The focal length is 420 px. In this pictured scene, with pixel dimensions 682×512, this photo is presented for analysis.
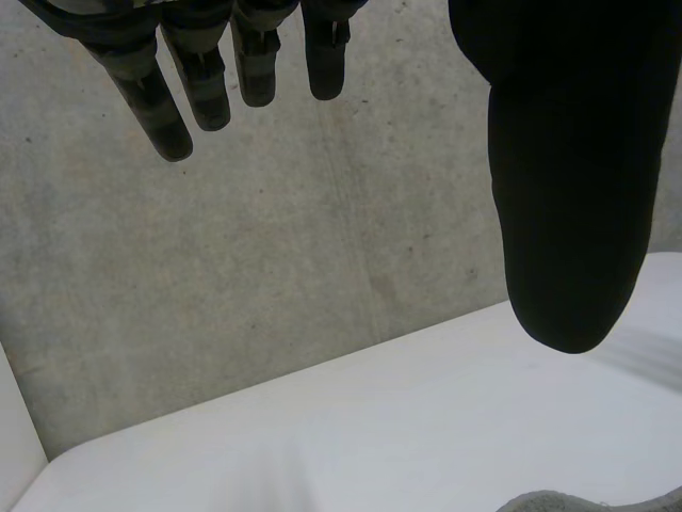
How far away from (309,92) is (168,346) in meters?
0.481

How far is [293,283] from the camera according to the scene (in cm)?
72.5

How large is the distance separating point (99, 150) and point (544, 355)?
0.716 metres

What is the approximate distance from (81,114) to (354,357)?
1.902 ft

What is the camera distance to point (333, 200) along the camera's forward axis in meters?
0.727

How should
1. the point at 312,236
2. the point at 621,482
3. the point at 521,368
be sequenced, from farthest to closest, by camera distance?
the point at 312,236 > the point at 521,368 > the point at 621,482

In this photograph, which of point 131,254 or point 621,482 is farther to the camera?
point 131,254

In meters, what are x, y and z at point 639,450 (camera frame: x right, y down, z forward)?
(0.269, 0.172, 0.374)

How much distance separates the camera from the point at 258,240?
27.68 inches

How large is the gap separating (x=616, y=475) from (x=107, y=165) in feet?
2.410

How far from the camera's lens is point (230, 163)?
26.78 inches

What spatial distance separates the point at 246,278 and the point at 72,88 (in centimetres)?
38.3

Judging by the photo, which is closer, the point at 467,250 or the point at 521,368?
the point at 521,368

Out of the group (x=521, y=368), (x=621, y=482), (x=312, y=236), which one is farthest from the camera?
(x=312, y=236)

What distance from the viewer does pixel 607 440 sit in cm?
39.5

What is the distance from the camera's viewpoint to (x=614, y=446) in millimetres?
386

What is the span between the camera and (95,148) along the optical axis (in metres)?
0.630

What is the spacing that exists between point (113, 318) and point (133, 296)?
47 mm

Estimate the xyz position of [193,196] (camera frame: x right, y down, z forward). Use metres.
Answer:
(-0.239, -0.101, 0.671)

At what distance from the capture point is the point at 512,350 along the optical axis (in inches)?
24.15

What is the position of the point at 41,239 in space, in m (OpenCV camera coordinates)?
(-0.454, -0.030, 0.625)

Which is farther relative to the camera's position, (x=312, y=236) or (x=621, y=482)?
(x=312, y=236)

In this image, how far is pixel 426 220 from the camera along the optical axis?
77.4cm
